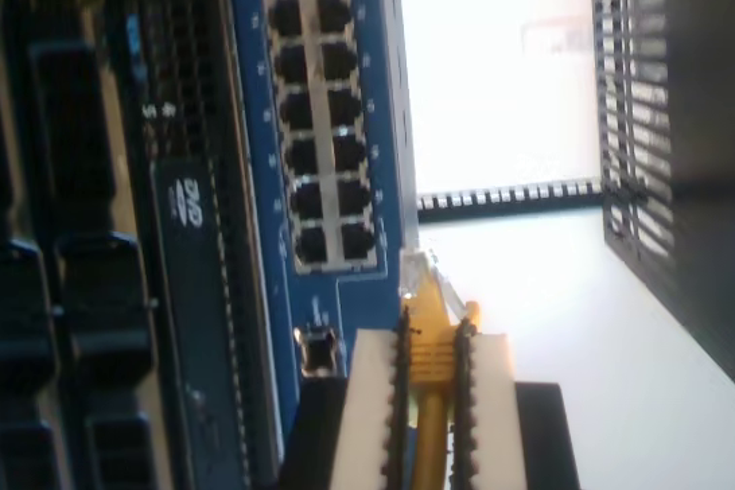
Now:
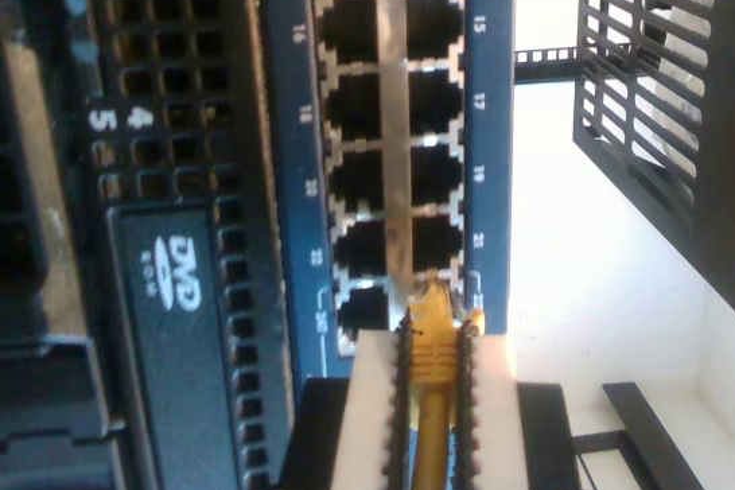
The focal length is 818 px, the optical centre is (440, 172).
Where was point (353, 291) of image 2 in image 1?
[303, 230]
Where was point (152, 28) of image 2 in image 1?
[175, 61]
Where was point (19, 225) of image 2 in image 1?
[102, 169]
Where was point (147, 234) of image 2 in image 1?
[171, 177]
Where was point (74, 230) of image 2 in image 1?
[133, 176]
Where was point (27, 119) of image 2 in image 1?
[110, 109]
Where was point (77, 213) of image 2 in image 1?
[135, 166]
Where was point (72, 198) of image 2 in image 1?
[132, 157]
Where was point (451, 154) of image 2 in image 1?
[355, 139]
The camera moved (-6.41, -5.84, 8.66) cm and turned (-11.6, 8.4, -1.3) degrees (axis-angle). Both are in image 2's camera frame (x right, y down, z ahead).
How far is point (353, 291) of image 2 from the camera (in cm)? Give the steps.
Same point in image 1: (303, 230)
Lens distortion: small
Without the rotation = (303, 230) rotated by (11.6, -8.4, 1.3) degrees = (174, 58)
Disparity in y = 58 - 291 = -233 px
Pixels from centre = 58 - 172 = -114 px
Depth = (focal length · move down - pixels from centre · move ahead) / disparity = (818 · (-5.84) - (-114) · 8.66) / (-233) = (-4777.12 - (-987.24)) / (-233) = -3789.88 / (-233) = 16.3 cm
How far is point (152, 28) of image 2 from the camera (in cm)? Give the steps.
Same point in image 1: (175, 61)
Lens distortion: small
Without the rotation = (175, 61) rotated by (11.6, -8.4, 1.3) degrees = (21, -137)
Disparity in y = -137 - 28 = -165 px
Pixels from centre = -137 - 172 = -309 px
Depth = (focal length · move down - pixels from centre · move ahead) / disparity = (818 · (-5.84) - (-309) · 8.66) / (-165) = (-4777.12 - (-2675.94)) / (-165) = -2101.18 / (-165) = 12.7 cm
